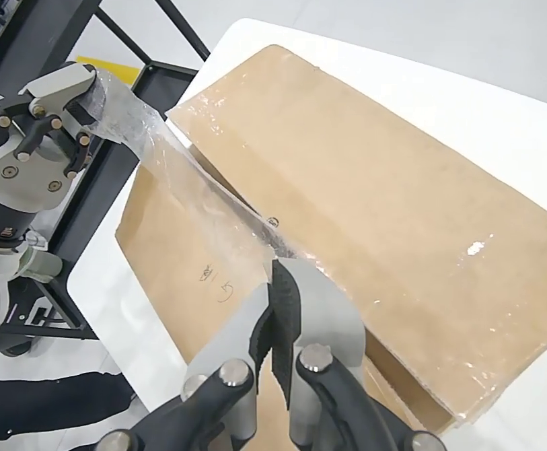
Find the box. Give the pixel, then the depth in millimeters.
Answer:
[402, 227], 197 millimeters

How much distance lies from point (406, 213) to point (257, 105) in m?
0.16

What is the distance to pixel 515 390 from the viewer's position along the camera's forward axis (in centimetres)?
26.8

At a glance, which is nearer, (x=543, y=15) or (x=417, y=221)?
(x=417, y=221)

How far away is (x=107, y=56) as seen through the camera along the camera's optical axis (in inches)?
79.79

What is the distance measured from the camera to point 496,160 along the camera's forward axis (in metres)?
0.35

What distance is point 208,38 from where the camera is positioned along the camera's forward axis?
66.96 inches

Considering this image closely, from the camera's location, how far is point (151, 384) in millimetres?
442

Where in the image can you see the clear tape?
[181,176]

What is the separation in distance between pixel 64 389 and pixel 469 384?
0.97m

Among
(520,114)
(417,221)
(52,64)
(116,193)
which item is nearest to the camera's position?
(417,221)

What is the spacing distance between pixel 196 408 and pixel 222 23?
1.94 metres

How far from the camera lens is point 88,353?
49.98 inches

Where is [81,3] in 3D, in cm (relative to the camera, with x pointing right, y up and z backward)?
(-33.8, 38.6, -59.7)

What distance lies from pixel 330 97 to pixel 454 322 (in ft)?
0.62

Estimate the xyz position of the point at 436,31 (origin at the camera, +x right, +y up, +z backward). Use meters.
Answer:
(0.563, 0.667, -1.156)

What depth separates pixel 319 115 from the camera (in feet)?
0.86

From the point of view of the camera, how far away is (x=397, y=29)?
4.044ft

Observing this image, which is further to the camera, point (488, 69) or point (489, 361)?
point (488, 69)
